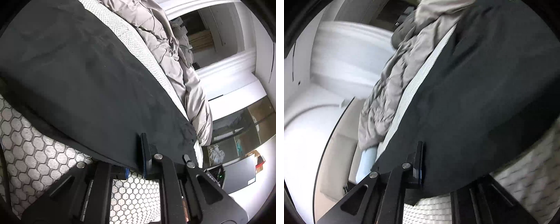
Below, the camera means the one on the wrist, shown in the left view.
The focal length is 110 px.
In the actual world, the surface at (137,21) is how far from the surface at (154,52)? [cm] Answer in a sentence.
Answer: The surface at (137,21) and the surface at (154,52) sit about 22.9 cm from each other.
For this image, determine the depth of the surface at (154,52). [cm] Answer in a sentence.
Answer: Along the camera's viewing axis, the surface at (154,52) is 58.5 cm out.
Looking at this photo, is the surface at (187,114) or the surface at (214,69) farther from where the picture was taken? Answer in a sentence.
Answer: Depth comparison of the surface at (187,114) and the surface at (214,69): the farther is the surface at (214,69).
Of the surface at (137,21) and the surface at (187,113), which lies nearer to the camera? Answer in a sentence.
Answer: In the depth comparison of the surface at (137,21) and the surface at (187,113), the closer one is the surface at (137,21).
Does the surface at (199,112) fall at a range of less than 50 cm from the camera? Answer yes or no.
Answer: no
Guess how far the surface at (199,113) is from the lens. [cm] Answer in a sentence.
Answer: The distance from the camera to the surface at (199,113) comes out to 72.0 cm.
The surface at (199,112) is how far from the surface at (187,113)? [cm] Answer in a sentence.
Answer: The direct distance between the surface at (187,113) and the surface at (199,112) works out to 10.2 cm.
